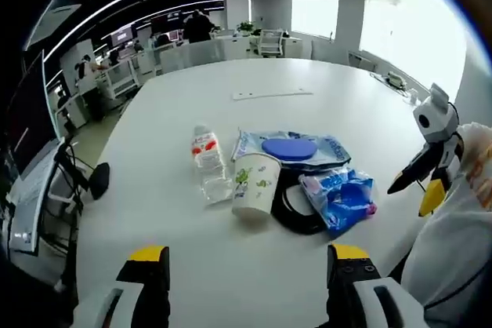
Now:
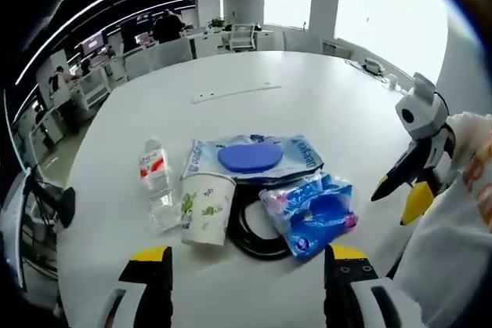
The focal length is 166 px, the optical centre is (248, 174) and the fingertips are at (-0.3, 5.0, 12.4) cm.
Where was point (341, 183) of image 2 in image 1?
[364, 177]
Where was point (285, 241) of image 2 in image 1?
[320, 216]
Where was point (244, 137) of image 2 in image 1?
[283, 133]
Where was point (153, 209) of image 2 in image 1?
[207, 181]
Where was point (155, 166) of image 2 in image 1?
[209, 146]
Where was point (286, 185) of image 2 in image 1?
[319, 174]
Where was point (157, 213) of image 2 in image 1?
[208, 186]
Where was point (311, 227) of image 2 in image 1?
[340, 208]
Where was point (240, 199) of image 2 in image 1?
[282, 182]
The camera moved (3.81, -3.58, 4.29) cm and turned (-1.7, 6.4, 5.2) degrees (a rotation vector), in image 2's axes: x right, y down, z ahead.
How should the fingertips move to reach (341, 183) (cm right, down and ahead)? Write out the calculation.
In image 1: (364, 177)
Lens distortion: too large to triangulate
Estimated depth ~ 23.4 cm
Right of the camera ~ 14.9 cm
Down from the camera ~ 1.4 cm
From the fingertips = (right, down, depth) - fingertips = (14.9, 1.4, 23.4) - (-0.3, 5.0, 12.4) = (15.2, -3.6, 11.0) cm
Between the fingers? no
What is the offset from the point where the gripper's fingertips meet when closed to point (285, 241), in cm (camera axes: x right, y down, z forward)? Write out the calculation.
In image 1: (320, 216)
Lens distortion: small
Corrected for the turn = (320, 216) rotated by (1.7, -6.4, -5.2) degrees = (302, 204)
Shift in y = 204 - 241 = -37 px
Pixels from centre = 204 - 174 = 30 px
Depth = (focal length * move down - pixels from centre * move ahead) / shift = (166 * (-3.58) - 30 * 4.29) / (-37) = (-594.28 - 128.7) / (-37) = -722.98 / (-37) = 19.5 cm
Right of the camera ~ 4.7 cm
Down from the camera ~ 8.4 cm
From the fingertips = (right, down, depth) - fingertips = (4.7, 8.4, 19.5) - (-0.3, 5.0, 12.4) = (5.0, 3.4, 7.1) cm
Between the fingers? no
